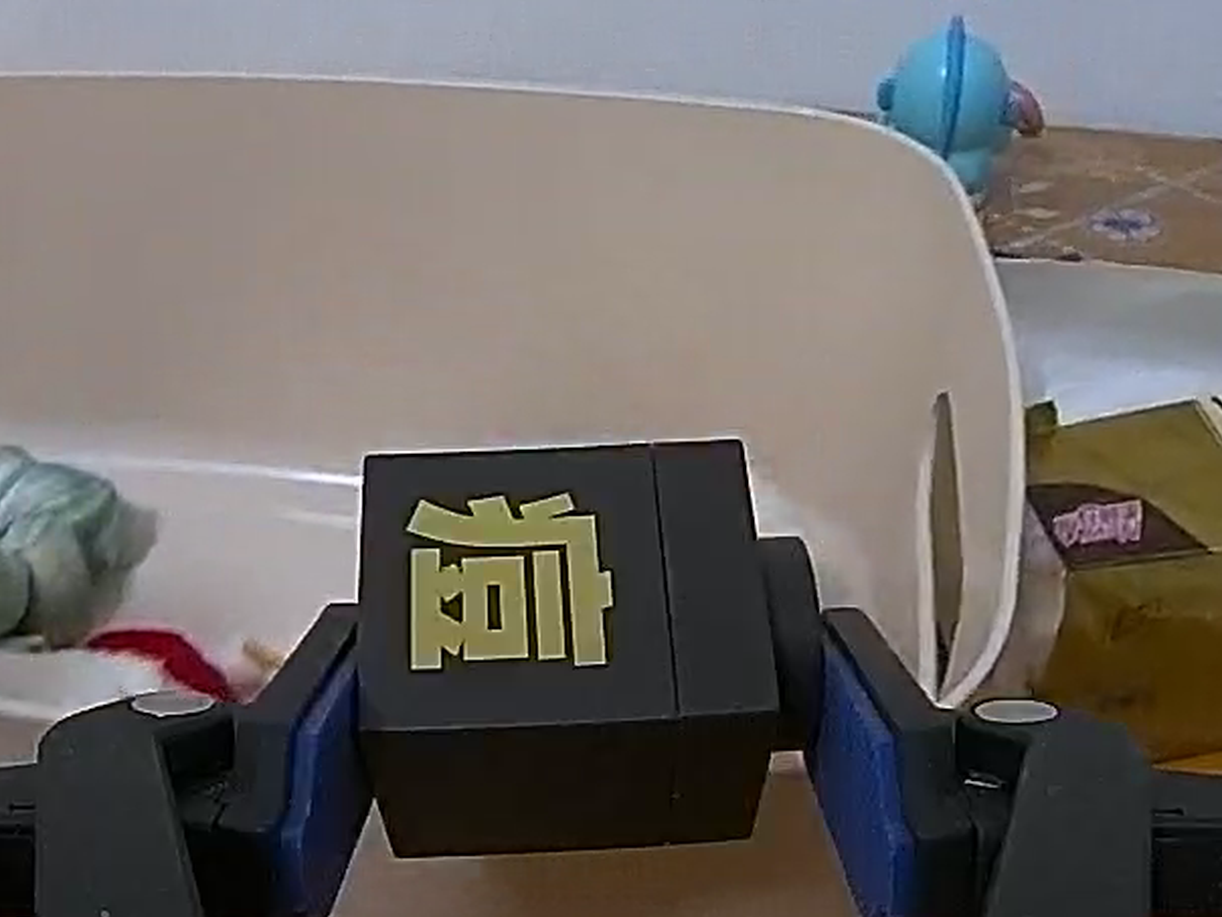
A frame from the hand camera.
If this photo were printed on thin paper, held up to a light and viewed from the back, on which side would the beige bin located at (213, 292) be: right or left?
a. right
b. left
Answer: a.
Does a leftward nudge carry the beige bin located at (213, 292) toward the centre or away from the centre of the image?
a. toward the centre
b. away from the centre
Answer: b.
